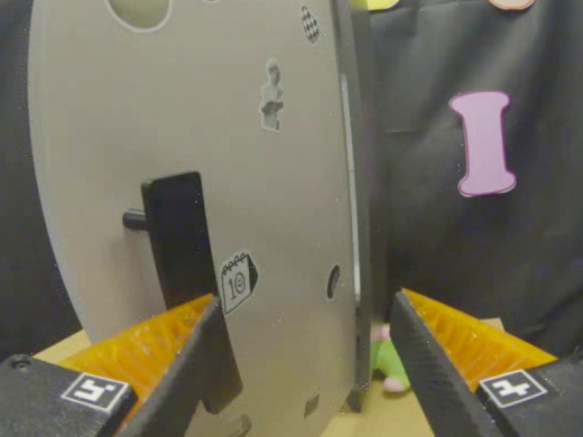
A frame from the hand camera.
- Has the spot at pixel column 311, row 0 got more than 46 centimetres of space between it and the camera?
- no
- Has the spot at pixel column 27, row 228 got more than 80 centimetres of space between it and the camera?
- yes
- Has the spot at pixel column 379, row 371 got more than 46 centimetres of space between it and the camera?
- yes
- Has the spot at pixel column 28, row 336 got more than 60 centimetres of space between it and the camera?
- yes
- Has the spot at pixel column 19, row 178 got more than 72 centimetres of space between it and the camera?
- yes
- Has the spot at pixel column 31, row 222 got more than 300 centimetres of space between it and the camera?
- no
